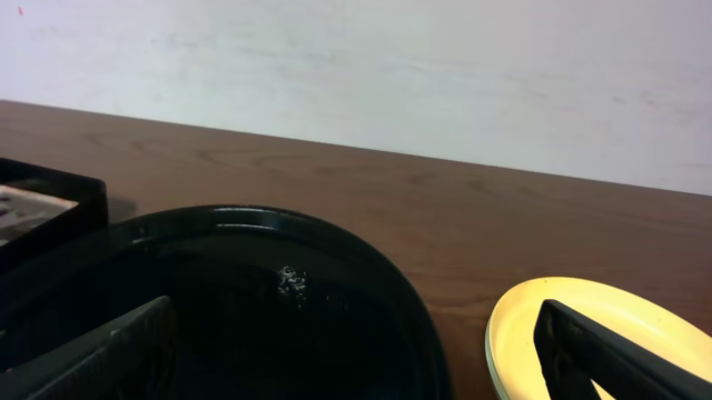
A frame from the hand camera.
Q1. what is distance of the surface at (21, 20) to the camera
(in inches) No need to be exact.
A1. The depth is 23 in.

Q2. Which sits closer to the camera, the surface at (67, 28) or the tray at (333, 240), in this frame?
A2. Looks like the tray at (333, 240).

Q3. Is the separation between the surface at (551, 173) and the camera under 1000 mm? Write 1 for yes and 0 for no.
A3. 1

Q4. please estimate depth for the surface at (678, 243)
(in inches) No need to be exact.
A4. Roughly 18 in.

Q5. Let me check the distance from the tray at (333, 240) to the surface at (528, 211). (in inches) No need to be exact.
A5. It's about 11 in.

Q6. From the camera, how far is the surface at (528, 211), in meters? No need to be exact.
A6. It's 0.49 m away.

